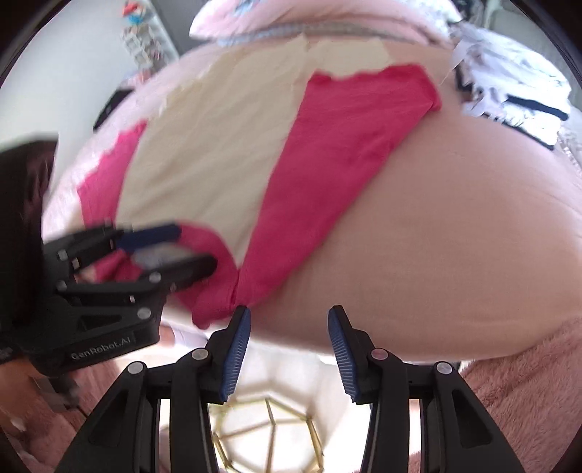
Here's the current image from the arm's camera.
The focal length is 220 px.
Find the distance between pixel (x=268, y=339) and the camera.
Answer: About 148 millimeters from the camera.
Between pixel (x=299, y=265) and pixel (x=262, y=79), how much farther out is the latter?
Answer: 130 millimeters behind.
Work out whether pixel (x=188, y=117) or pixel (x=412, y=306) is the more distant one.
Answer: Pixel (x=188, y=117).
What is the direct line distance between pixel (x=262, y=79) and pixel (x=358, y=246)?
Answer: Estimated: 325 millimeters.
Work out how far pixel (x=360, y=278) is from the camera's viewpoint.
Answer: I'd say 146 millimeters.
How far off is pixel (x=358, y=246) from whoever took this picture?
Answer: I'd estimate 154 millimeters.
How far are pixel (x=299, y=265) and pixel (x=412, y=306) from each other?
Answer: I get 83 millimeters.
